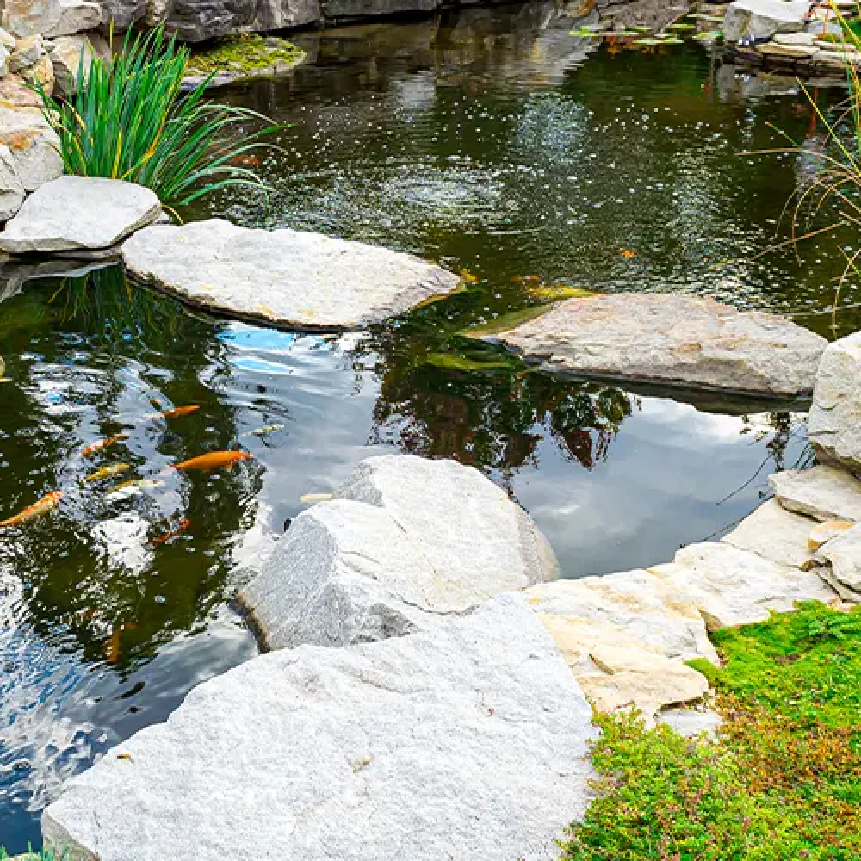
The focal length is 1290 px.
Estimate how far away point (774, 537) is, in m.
4.145
